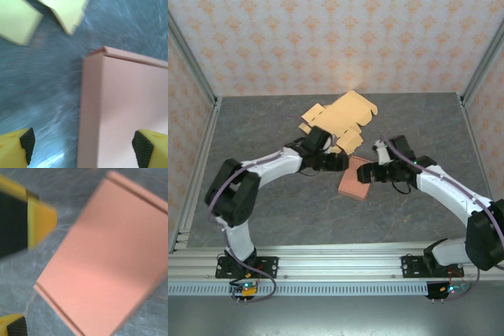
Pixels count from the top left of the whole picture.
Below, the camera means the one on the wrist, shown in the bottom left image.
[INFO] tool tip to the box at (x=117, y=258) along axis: 0.08 metres.
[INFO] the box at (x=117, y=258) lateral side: Right.
